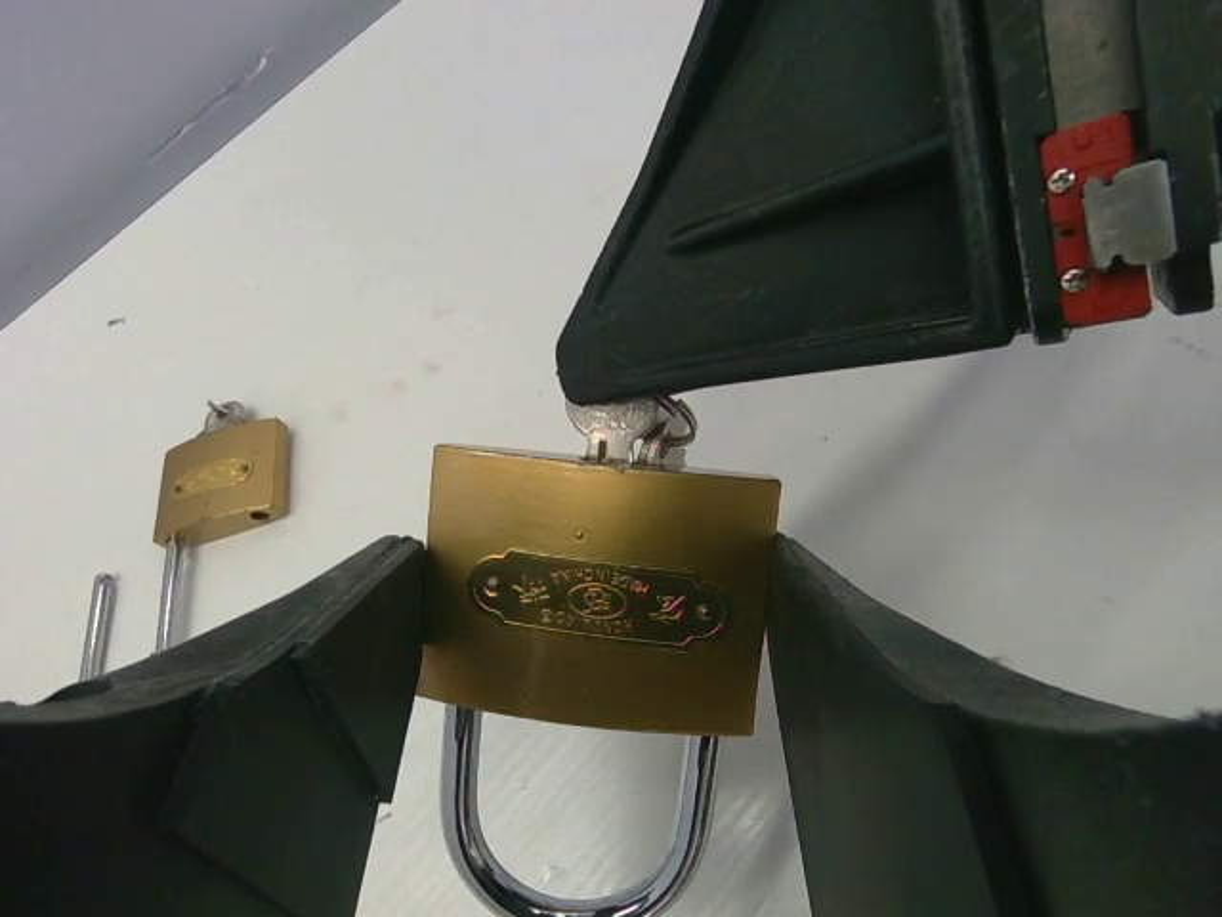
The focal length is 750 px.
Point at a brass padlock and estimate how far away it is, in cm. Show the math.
Pixel: (596, 587)
Endpoints: (429, 544), (767, 578)
Size in the image = sqrt((767 - 429)^2 + (578 - 544)^2) = 340 px
Actual size ≈ 6.1 cm
Distance = focal length * actual size / size in the image = 750 * 6.1 / 340 = 13.5 cm
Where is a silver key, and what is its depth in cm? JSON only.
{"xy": [613, 428], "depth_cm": 14.1}
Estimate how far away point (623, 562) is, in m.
0.133
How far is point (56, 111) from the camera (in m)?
0.435
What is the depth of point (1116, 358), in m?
0.247
